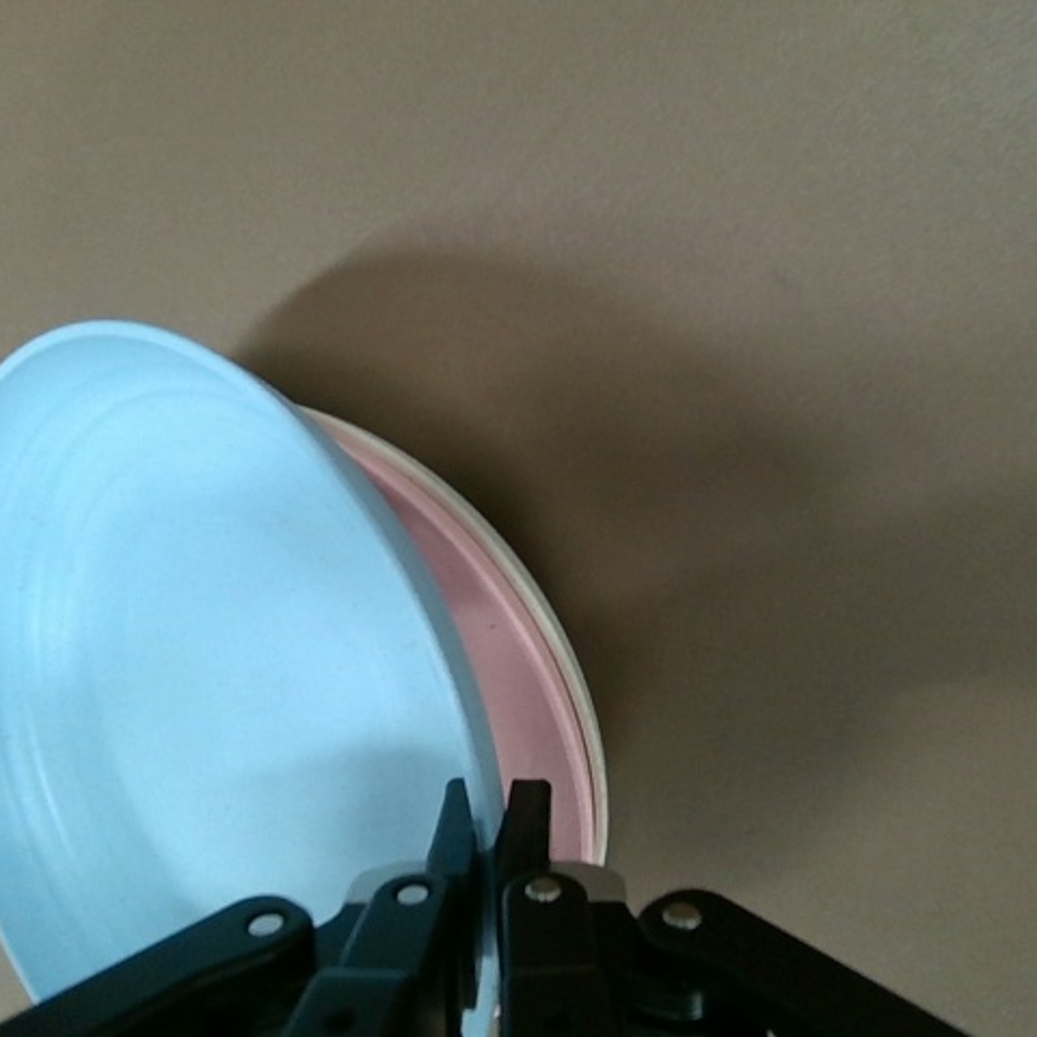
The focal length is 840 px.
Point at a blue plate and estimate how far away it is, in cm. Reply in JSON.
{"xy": [182, 670], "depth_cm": 22.1}
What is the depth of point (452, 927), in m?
0.115
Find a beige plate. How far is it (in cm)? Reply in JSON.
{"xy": [586, 724], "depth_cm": 19.8}
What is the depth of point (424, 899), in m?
0.115
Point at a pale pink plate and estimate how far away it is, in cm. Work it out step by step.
Location: (506, 649)
Edge pixels: (395, 447), (606, 846)
Size in the image = √((606 - 395)² + (846 - 447)²) = 451 px
Real size ≈ 10.8 cm
Depth = focal length · real size / size in the image = 840 · 10.8 / 451 = 20.1 cm
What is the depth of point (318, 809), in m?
0.207
